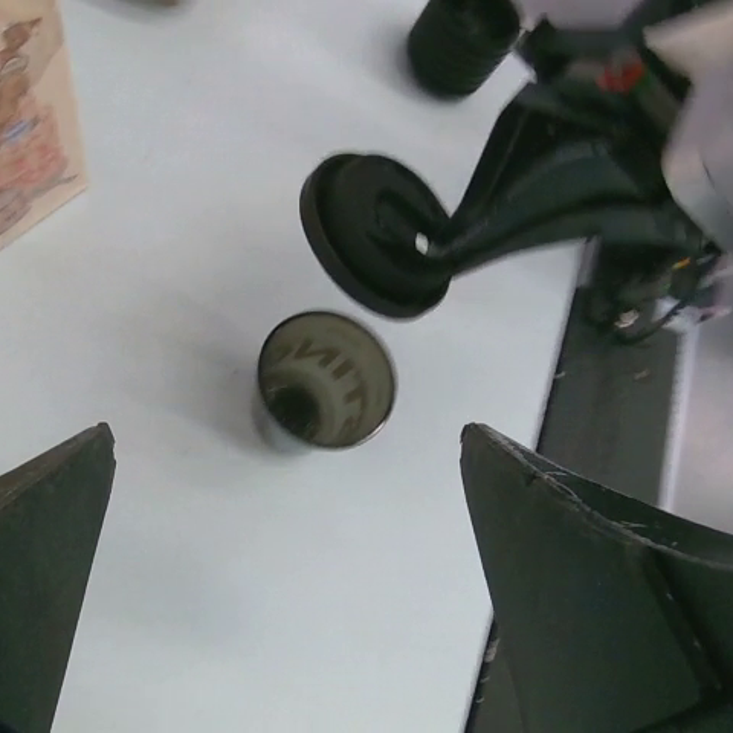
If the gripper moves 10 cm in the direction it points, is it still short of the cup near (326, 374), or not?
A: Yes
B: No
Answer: A
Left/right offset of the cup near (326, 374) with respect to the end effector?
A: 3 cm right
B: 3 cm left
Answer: A
